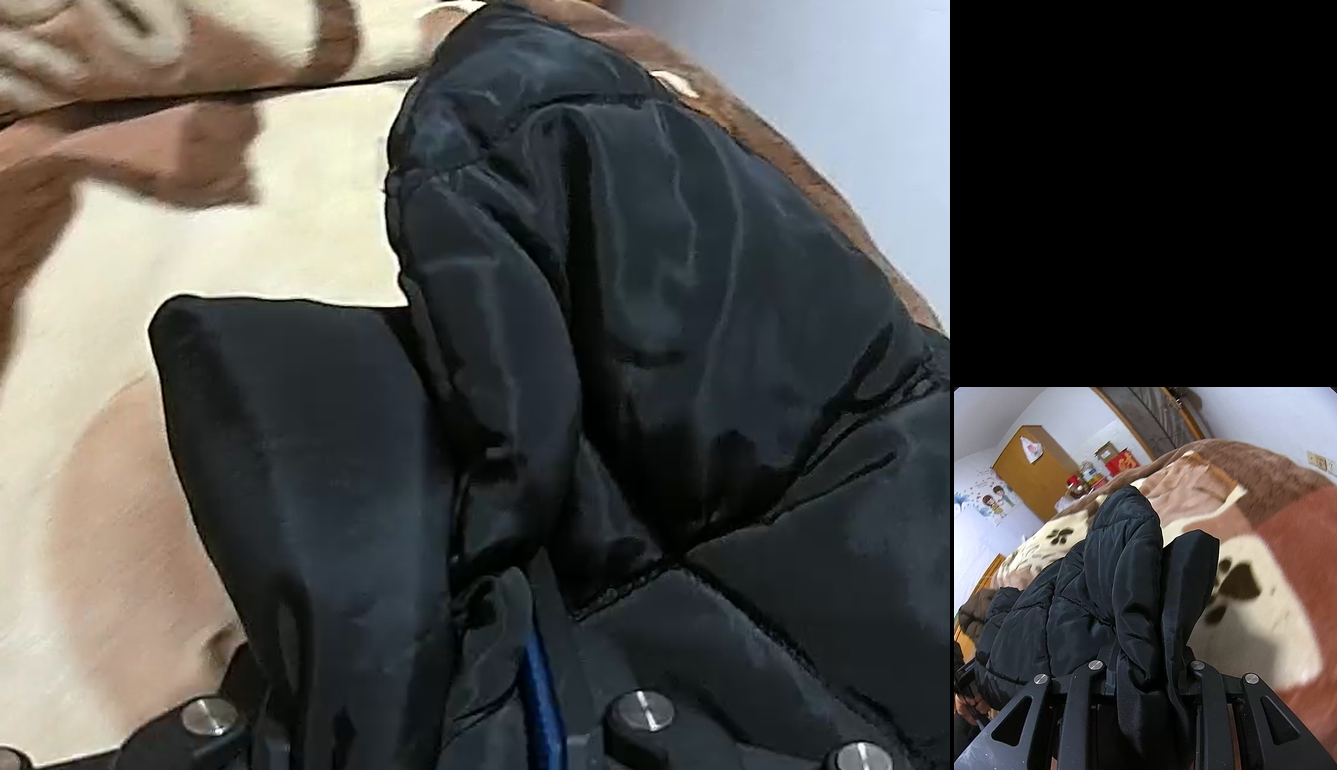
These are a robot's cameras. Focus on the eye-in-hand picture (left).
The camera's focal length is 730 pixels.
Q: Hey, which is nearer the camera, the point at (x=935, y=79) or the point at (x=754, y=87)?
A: point at (x=935, y=79)
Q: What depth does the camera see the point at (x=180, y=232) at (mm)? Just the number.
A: 414
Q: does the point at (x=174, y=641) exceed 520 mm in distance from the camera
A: No.
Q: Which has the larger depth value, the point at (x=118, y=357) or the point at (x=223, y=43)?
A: point at (x=223, y=43)
